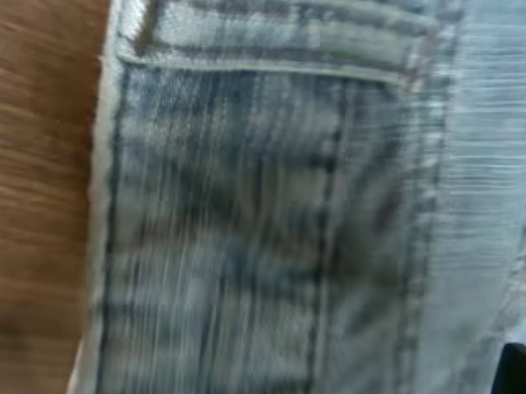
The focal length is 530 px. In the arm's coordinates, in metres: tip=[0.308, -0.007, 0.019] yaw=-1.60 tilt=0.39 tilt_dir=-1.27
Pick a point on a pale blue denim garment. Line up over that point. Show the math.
Pale blue denim garment: at (427, 148)
Spot straight below the gripper: (186, 279)
Error right in the image ≈ 0.066 m
Error up in the image ≈ 0.026 m
Image right, in the arm's axes = (cos(yaw), sin(yaw)) = (cos(-1.60), sin(-1.60)) = (-0.029, -1.000)
Image up, in the arm's axes = (-sin(yaw), cos(yaw)) = (1.000, -0.029)
Move = error right × image right + error up × image up = 0.066 × (-0.029, -1.000) + 0.026 × (1.000, -0.029) = (0.024, -0.067) m
Target = tip + move = (0.308, -0.007) + (0.024, -0.067) = (0.332, -0.074) m
Distance to move = √(0.024² + (-0.067)²) = 0.071 m
Already lined up (within 0.02 m)? 0.071 ≥ 0.02, so no
